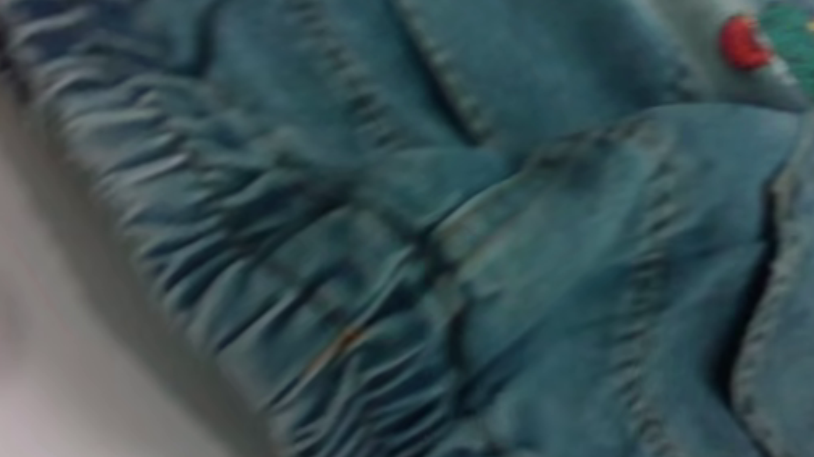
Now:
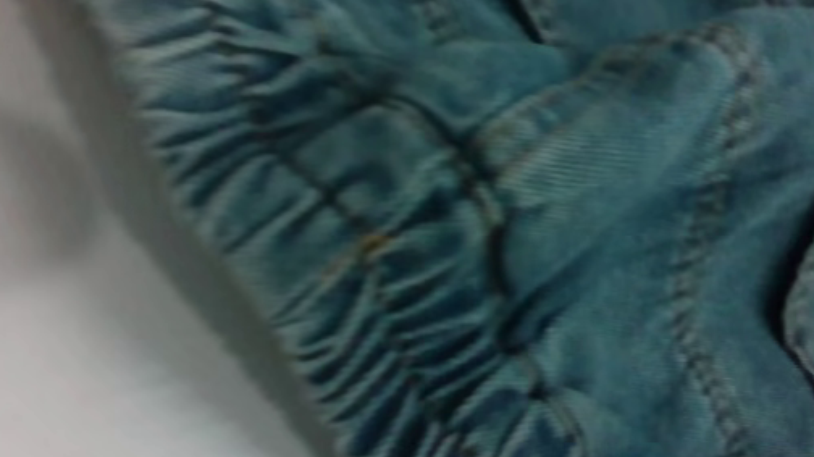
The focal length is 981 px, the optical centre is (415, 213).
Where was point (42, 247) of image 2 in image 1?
[29, 356]
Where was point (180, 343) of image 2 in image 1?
[161, 436]
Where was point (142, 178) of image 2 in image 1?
[118, 285]
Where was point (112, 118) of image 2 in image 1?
[86, 232]
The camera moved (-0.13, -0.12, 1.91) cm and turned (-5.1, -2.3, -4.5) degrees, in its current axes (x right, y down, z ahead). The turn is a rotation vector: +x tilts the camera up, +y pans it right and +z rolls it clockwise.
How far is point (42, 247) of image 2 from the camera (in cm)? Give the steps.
In image 1: (29, 356)
Lens distortion: small
Corrected for the turn = (29, 356) rotated by (5.1, 2.3, 4.5) degrees = (70, 238)
Disparity in x = 70 - 42 = 28 px
Pixels from centre = 70 - 415 = -345 px
Depth = (focal length · move right - pixels from centre · move ahead) / disparity = (981 · (-0.13) - (-345) · 1.91) / 28 = (-127.53 - (-658.95)) / 28 = 531.42 / 28 = 19.0 cm
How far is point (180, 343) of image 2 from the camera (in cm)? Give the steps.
In image 1: (161, 436)
Lens distortion: small
Corrected for the turn = (161, 436) rotated by (5.1, 2.3, 4.5) degrees = (193, 326)
Disparity in y = 326 - 343 = -17 px
Pixels from centre = 326 - 213 = 113 px
Depth = (focal length · move down - pixels from centre · move ahead) / disparity = (981 · (-0.12) - 113 · 1.91) / (-17) = (-117.72 - 215.83) / (-17) = -333.55 / (-17) = 19.6 cm
